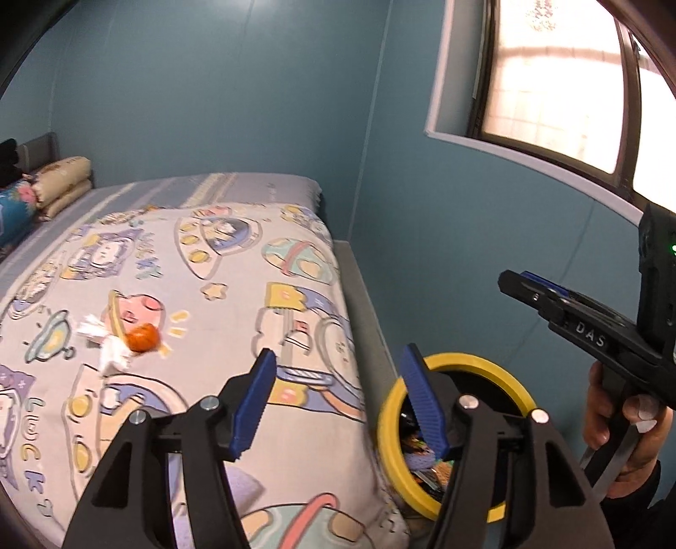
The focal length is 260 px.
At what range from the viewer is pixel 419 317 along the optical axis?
0.843 m

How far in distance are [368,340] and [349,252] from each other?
0.795m

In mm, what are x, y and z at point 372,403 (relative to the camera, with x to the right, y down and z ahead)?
(121, 425, 874)

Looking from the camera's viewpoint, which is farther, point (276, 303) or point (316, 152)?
point (316, 152)

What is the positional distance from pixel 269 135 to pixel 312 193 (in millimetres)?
520

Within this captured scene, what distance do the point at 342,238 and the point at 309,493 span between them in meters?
1.765

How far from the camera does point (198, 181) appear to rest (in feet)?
4.182

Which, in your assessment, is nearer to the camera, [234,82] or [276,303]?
[276,303]

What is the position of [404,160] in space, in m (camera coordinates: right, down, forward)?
(0.273, -0.525, 0.969)

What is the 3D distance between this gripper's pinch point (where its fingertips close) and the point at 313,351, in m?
0.262

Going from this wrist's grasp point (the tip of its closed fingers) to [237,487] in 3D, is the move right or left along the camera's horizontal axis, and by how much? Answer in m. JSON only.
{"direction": "left", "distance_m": 0.109}

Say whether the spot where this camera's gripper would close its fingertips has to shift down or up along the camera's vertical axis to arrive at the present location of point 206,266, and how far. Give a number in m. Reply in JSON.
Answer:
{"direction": "up", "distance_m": 0.079}

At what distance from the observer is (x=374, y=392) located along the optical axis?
916mm

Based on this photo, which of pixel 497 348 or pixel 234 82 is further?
pixel 234 82

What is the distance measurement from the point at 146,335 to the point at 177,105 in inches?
64.43

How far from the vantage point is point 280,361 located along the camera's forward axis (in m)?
0.350

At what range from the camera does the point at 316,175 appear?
1.584 m

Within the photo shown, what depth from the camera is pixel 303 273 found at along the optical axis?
54.5 cm

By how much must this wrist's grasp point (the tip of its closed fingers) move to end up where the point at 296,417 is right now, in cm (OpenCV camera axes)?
(-5.2, 12.7, 15.8)

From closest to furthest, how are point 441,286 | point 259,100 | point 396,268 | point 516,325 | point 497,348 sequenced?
point 516,325, point 497,348, point 441,286, point 396,268, point 259,100

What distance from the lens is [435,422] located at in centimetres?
7.3

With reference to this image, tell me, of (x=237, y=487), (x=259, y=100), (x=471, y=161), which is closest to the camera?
(x=237, y=487)

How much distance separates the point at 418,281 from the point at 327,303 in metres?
0.468

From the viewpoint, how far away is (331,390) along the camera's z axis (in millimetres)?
342

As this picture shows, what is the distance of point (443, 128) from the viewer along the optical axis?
0.753m

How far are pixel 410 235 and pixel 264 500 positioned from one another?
0.917 m

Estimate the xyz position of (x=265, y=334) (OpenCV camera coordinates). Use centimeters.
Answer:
(-11.3, 7.4, 38.5)
